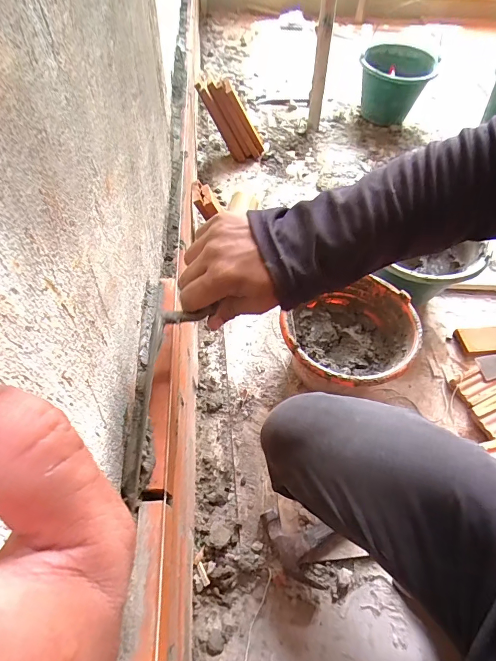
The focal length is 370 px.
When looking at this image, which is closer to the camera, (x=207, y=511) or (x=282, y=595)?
(x=282, y=595)

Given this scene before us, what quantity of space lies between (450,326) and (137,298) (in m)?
0.727

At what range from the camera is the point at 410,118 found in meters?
1.226

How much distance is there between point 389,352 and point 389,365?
0.109ft

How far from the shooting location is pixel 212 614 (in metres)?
0.534

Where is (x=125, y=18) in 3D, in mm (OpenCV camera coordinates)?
(-115, -293, 345)

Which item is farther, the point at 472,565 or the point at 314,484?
the point at 314,484

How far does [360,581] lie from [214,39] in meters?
1.980

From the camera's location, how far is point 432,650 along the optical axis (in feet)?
1.721

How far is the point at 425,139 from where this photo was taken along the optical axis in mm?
1218

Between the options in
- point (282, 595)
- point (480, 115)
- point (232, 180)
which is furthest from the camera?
point (480, 115)

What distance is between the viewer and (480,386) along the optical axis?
725 mm

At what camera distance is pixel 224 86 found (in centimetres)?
98.8

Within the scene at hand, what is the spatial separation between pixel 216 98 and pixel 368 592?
3.788 ft

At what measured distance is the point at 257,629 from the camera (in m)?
0.528

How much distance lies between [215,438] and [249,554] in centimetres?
19.4

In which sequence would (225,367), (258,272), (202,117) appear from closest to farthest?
1. (258,272)
2. (225,367)
3. (202,117)

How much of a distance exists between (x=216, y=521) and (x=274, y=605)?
143 millimetres

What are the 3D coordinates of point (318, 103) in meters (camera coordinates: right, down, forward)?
(0.220, -0.707, 1.145)

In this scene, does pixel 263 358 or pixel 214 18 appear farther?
pixel 214 18

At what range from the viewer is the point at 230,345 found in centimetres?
77.9

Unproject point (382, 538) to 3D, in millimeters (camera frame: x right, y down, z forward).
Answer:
(138, 214, 379)

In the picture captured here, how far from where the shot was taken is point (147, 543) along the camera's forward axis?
0.283 m
